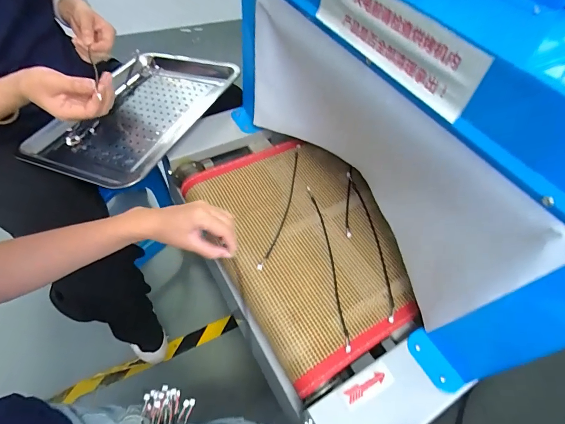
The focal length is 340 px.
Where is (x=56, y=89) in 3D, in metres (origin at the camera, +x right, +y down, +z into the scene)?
(-0.308, -0.168, 0.463)

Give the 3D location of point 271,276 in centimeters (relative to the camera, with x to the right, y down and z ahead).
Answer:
(-1.7, 9.6, 50.1)

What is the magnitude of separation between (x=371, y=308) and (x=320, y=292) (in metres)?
0.077

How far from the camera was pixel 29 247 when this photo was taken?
1.253 ft

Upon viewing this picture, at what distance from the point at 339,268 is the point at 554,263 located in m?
0.288

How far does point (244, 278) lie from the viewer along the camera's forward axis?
507 millimetres

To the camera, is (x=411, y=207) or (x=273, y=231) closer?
(x=411, y=207)

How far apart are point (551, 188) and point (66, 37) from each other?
90.7 cm

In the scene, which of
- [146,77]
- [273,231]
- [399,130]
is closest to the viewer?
[399,130]

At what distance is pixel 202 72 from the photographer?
75.6 cm

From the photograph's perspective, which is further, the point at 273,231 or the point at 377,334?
the point at 273,231

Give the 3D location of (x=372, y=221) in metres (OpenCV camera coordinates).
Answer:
(0.157, 0.016, 0.592)

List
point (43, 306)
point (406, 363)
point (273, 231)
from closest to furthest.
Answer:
point (406, 363)
point (273, 231)
point (43, 306)

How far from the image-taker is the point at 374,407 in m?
0.402

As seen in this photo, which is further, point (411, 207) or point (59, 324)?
point (59, 324)

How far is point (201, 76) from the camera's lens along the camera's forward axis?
2.455 feet

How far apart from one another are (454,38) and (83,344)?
1051mm

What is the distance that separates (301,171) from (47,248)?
16.21 inches

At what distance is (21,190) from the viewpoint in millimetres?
634

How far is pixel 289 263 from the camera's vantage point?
51.9 centimetres

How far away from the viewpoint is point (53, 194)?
65.1cm

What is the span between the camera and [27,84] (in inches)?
18.68

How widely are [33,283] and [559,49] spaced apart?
0.655m
